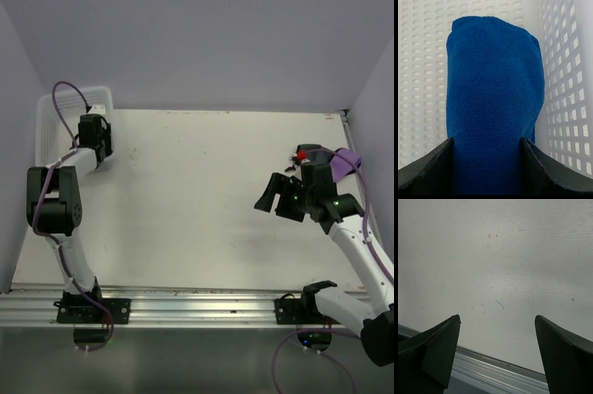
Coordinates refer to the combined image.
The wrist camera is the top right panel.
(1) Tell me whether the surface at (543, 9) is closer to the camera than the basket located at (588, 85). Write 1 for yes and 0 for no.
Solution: 0
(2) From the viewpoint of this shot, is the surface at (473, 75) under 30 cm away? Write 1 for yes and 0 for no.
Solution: 1
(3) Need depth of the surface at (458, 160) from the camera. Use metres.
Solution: 0.122 m
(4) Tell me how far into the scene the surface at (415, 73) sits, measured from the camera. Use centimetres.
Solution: 24.5 cm
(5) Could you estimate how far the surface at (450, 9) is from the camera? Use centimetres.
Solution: 24.8 cm
